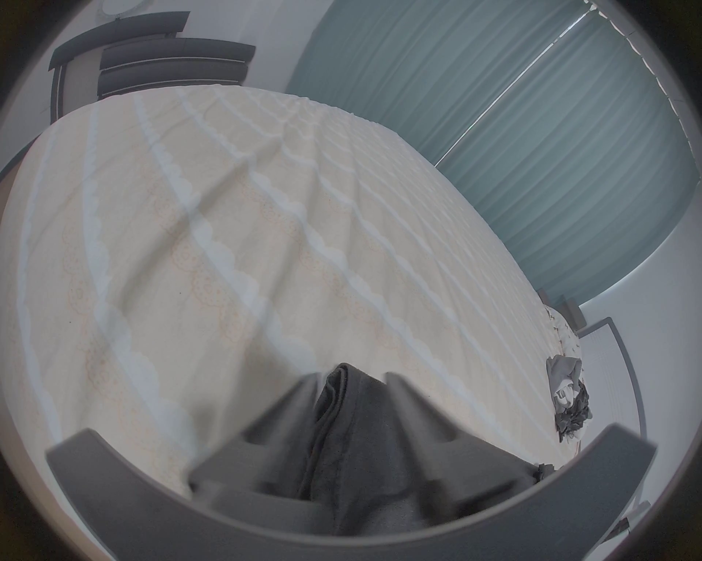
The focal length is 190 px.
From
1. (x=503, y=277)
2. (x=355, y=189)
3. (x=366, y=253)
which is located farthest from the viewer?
(x=503, y=277)

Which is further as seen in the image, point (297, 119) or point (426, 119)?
point (426, 119)

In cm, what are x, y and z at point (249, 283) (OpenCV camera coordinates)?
(-6.4, 0.1, 11.3)

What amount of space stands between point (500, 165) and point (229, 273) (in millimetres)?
1582

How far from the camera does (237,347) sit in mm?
91

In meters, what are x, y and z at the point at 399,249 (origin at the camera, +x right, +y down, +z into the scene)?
(0.059, -0.038, 0.224)

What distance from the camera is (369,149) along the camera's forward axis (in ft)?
1.325

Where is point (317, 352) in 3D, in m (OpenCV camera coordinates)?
(-0.021, 0.045, 0.114)

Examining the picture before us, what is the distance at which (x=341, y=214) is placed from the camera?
0.197m

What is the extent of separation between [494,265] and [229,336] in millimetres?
625

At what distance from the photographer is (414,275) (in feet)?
0.704

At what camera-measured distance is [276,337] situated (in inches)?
4.19

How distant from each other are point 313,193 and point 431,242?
200 millimetres

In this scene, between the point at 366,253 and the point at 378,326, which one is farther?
the point at 366,253

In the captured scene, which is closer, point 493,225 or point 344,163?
point 344,163

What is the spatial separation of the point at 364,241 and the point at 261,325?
0.132 meters

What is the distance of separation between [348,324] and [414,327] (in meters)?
0.072

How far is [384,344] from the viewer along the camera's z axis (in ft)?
0.470

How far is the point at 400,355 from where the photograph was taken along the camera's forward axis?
0.480 ft

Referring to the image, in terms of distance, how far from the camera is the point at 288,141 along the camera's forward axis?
0.765 ft

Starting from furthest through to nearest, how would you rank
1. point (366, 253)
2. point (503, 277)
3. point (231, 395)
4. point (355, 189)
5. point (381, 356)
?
point (503, 277), point (355, 189), point (366, 253), point (381, 356), point (231, 395)

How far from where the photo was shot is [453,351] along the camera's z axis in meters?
0.184

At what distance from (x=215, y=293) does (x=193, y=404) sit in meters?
0.063
